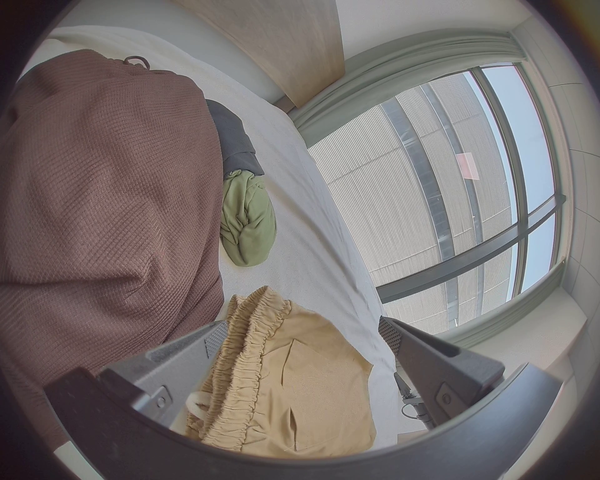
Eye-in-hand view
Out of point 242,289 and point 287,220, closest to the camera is point 242,289.
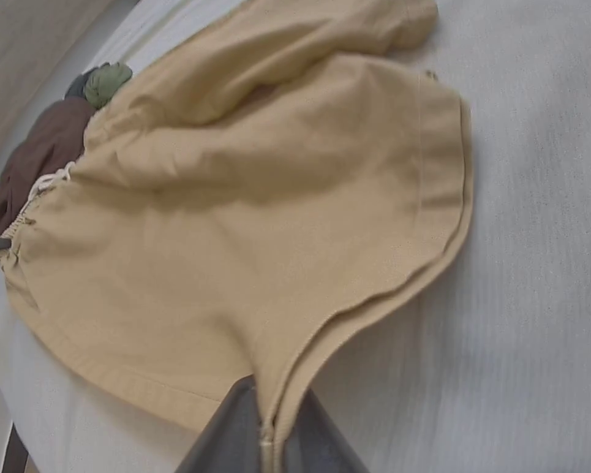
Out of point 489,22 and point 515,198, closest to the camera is point 515,198.
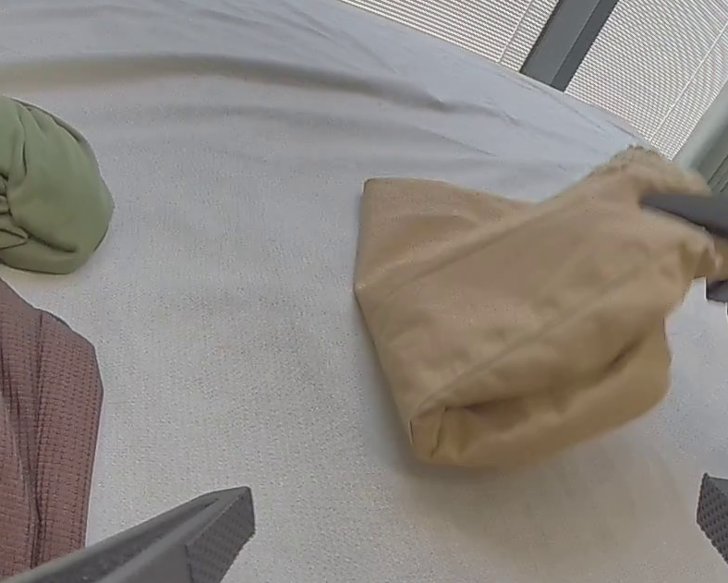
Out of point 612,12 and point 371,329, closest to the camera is point 371,329.
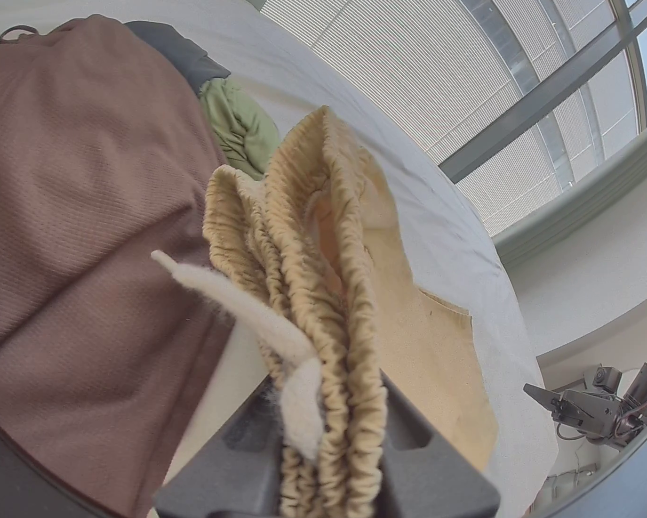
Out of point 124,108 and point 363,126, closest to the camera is point 124,108.
